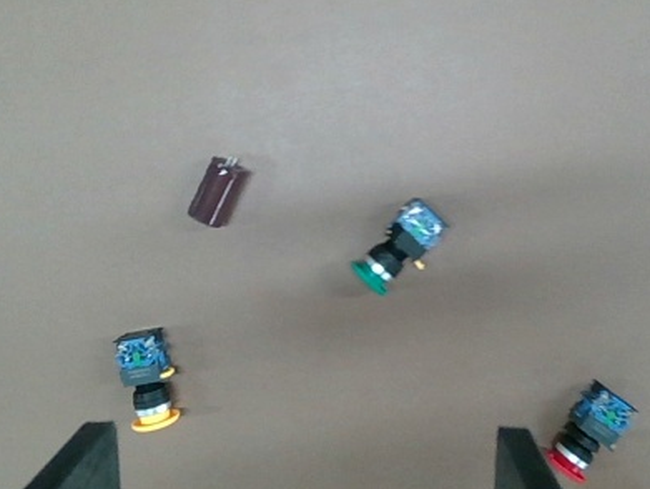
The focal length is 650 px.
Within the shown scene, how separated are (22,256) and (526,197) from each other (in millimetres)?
425

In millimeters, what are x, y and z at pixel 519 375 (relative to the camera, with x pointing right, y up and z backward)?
(165, -110, -545)

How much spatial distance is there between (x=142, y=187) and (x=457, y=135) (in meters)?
0.264

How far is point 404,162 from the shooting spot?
0.522m

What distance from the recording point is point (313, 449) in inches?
22.32

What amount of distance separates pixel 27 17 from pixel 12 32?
0.058 ft

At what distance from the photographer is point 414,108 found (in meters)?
0.514

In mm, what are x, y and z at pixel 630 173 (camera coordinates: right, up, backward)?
(251, 58, -512)

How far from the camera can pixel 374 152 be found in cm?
52.2

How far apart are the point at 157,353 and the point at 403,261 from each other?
21.3cm

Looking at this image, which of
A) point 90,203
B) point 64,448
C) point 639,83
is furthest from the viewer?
point 90,203

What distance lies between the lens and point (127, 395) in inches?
22.41

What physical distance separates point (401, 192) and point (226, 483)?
0.295 metres

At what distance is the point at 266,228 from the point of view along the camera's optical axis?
53.8 cm

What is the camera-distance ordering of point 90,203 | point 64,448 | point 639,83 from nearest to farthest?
point 64,448 < point 639,83 < point 90,203

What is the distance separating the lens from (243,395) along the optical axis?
56.3cm

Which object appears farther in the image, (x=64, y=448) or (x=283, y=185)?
(x=283, y=185)

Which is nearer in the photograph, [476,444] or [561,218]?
[561,218]

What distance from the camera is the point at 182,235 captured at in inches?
21.38

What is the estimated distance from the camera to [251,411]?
22.23 inches

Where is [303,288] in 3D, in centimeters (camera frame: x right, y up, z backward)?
(-1.8, -3.6, -54.4)

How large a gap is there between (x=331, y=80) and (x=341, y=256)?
0.145 meters
